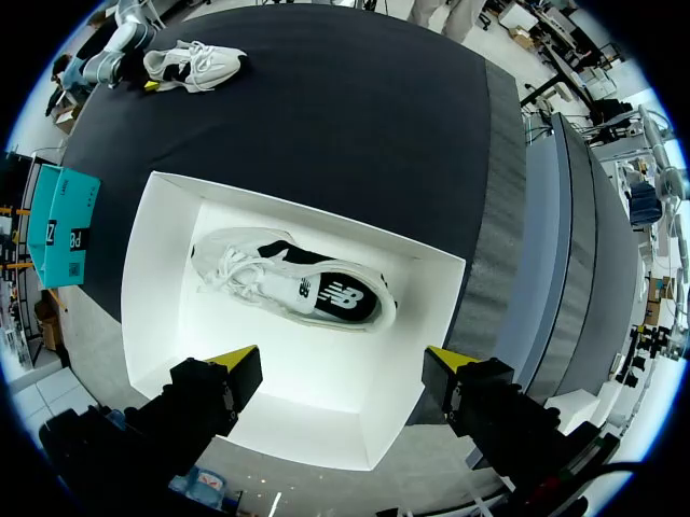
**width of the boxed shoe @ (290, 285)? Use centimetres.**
9

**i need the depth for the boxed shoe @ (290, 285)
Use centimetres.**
26

